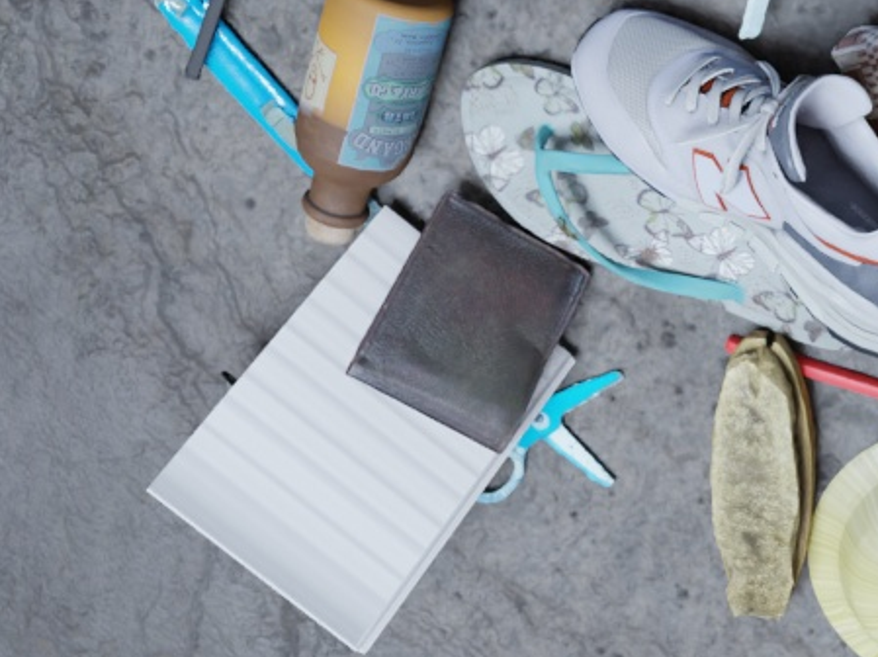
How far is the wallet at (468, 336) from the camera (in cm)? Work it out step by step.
Edge pixels: (521, 228), (423, 415)
Actual size across the view ≈ 11.8 cm
Size in pixels = √((521 − 423)² + (415 − 228)²) = 211 px
Focal length ≈ 1790 px
Distance from the camera = focal length × actual size ÷ size in pixels = 1790 × 11.8 ÷ 211 = 100.1 cm
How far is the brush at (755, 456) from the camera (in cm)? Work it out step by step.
Edge pixels: (763, 329), (763, 619)
Actual size across the view ≈ 16.7 cm
Size in pixels = 619 − 329 = 290 px
Distance from the camera = focal length × actual size ÷ size in pixels = 1790 × 16.7 ÷ 290 = 103.1 cm
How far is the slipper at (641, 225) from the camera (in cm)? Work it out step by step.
Edge pixels: (498, 61), (835, 350)
Actual size across the view ≈ 24.5 cm
Size in pixels = √((835 − 498)² + (350 − 61)²) = 444 px
Distance from the camera = focal length × actual size ÷ size in pixels = 1790 × 24.5 ÷ 444 = 98.8 cm
